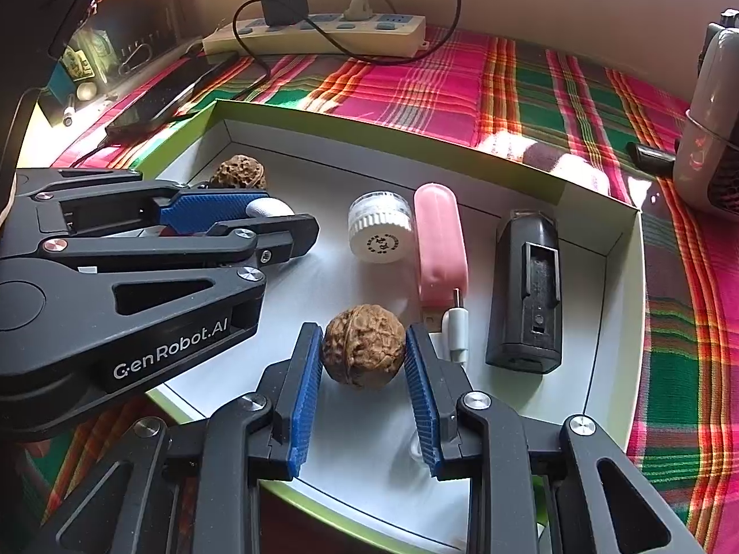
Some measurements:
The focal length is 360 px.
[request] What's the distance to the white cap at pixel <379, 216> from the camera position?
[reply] The camera is separated from the white cap at pixel <379, 216> by 5.4in.
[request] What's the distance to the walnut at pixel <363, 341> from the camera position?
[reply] The camera is separated from the walnut at pixel <363, 341> by 4.1in.
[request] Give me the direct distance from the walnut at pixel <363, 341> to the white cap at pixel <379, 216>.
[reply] A string stretched from the walnut at pixel <363, 341> to the white cap at pixel <379, 216> would measure 2.0in.
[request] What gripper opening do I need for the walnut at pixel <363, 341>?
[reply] Side to side, the width of the walnut at pixel <363, 341> is about 1.0in.
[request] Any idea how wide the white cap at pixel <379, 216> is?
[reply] A grasp on the white cap at pixel <379, 216> requires a jaw opening of about 1.0in.
